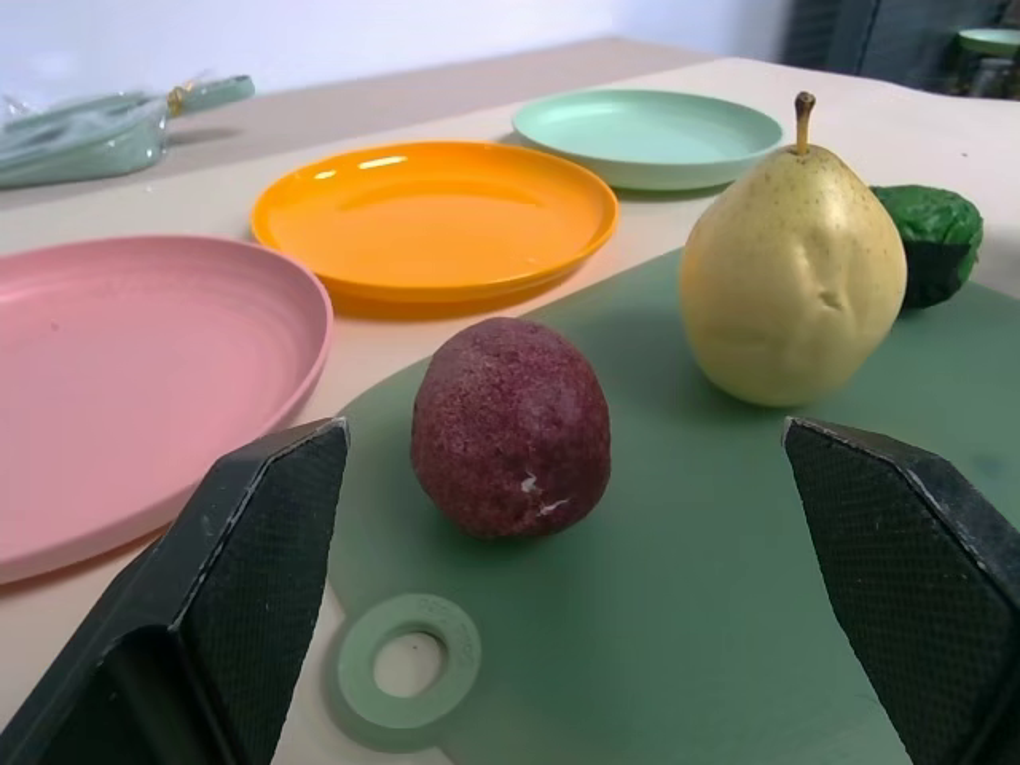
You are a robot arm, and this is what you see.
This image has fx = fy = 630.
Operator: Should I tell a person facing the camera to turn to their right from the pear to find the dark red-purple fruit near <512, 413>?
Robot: yes
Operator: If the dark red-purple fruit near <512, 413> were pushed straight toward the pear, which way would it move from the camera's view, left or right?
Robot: right
